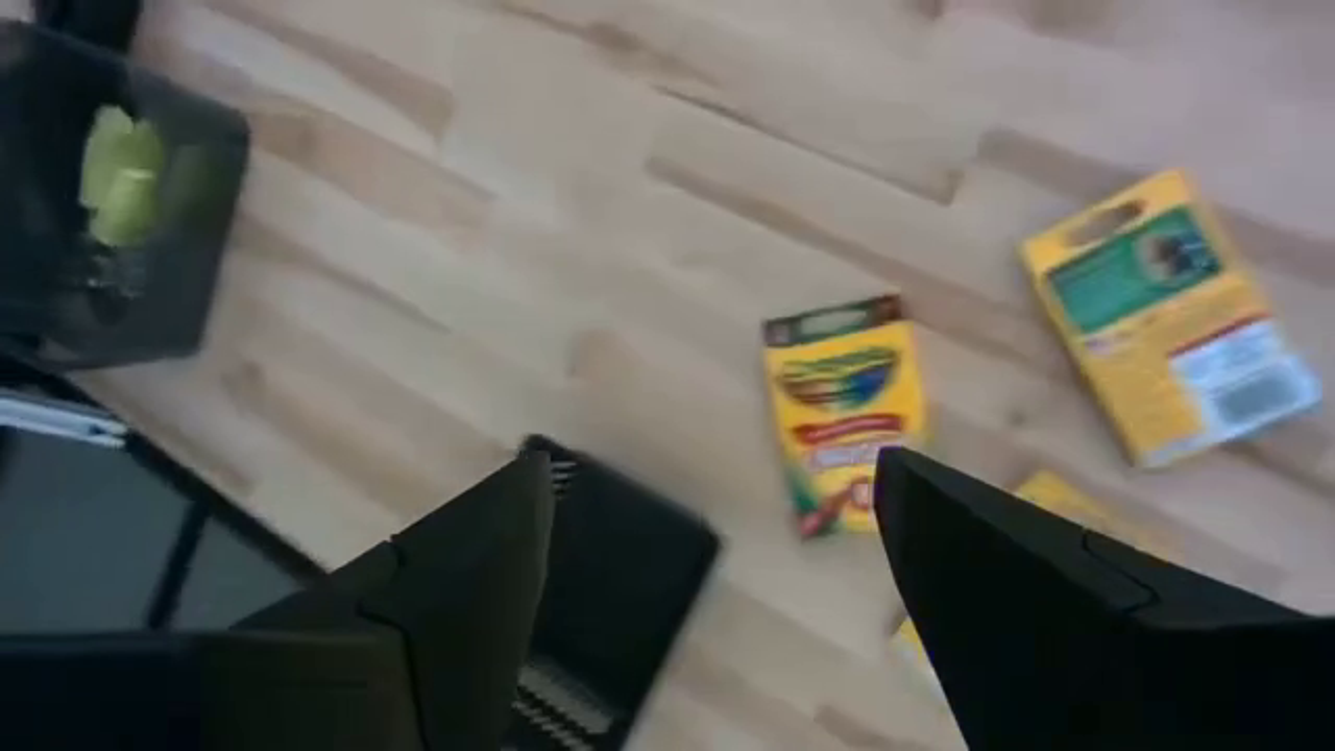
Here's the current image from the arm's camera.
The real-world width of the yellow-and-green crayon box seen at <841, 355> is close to 7.1 cm.
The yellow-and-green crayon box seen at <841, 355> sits 33.7 cm from the camera.
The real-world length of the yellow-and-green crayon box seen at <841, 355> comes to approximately 11.3 cm.
